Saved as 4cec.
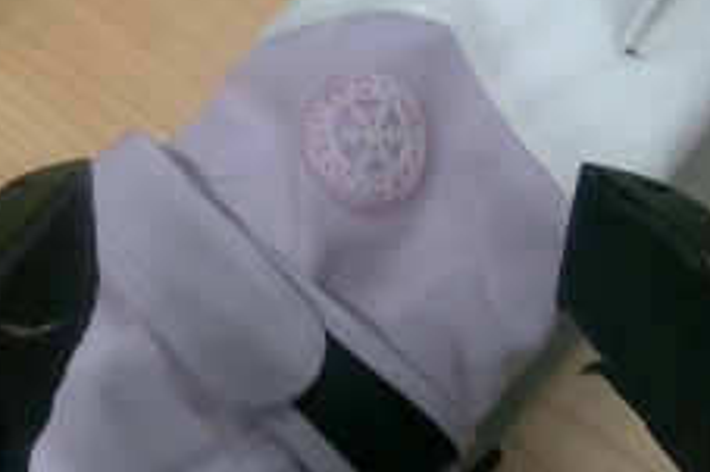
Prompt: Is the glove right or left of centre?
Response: right

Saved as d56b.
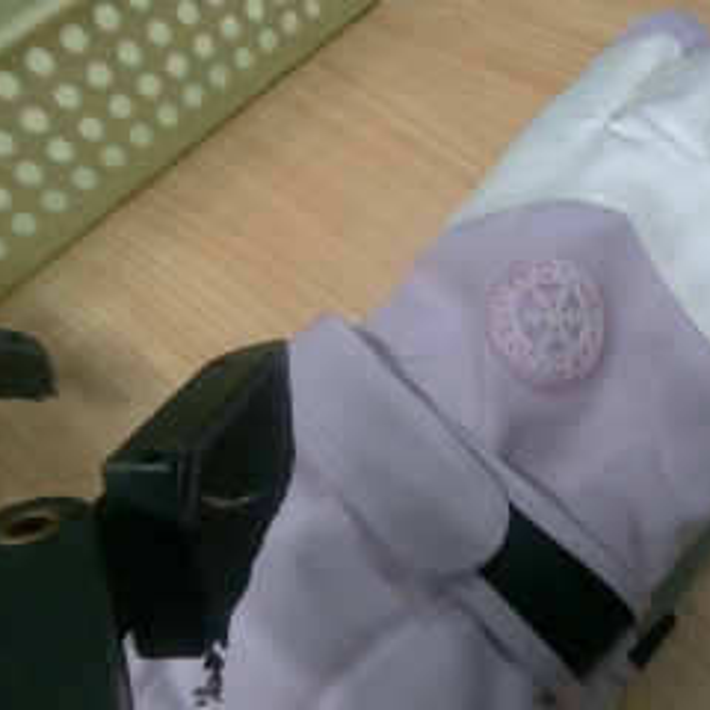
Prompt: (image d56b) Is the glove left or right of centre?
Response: right

